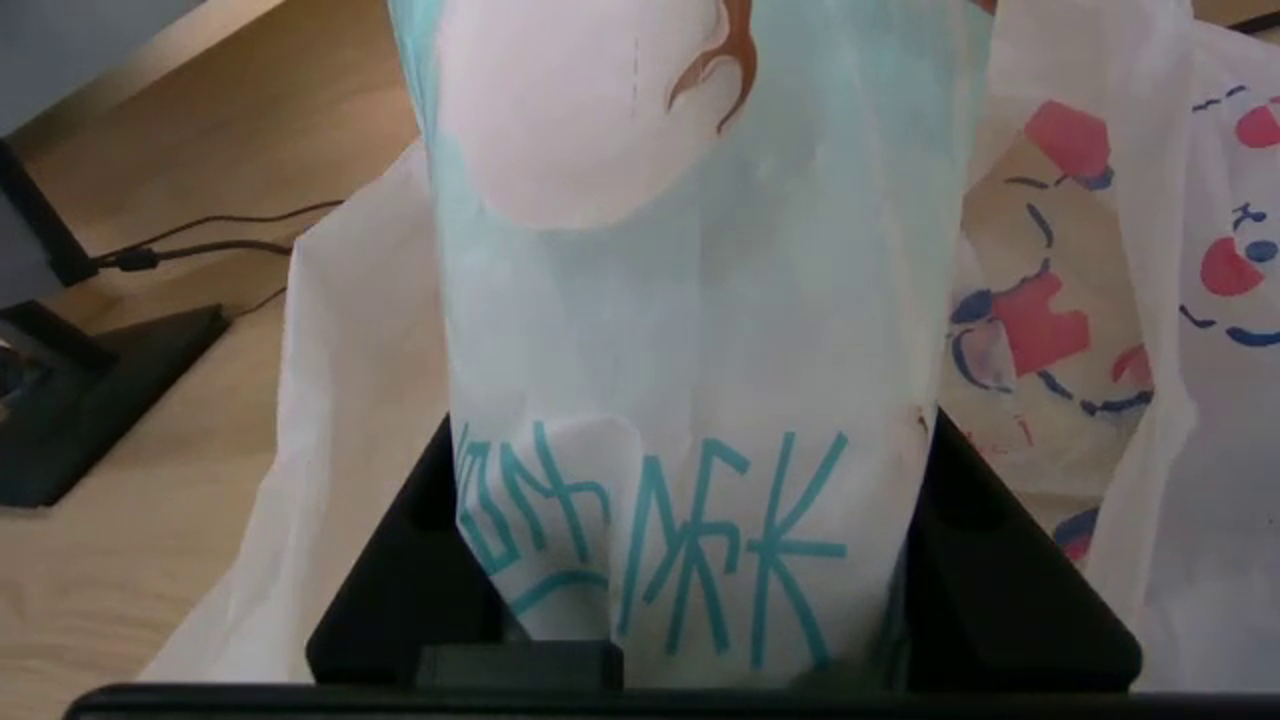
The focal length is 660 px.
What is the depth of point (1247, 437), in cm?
10.1
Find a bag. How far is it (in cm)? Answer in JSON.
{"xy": [701, 151], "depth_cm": 6.2}
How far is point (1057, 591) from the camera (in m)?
0.07
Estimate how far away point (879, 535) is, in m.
0.07
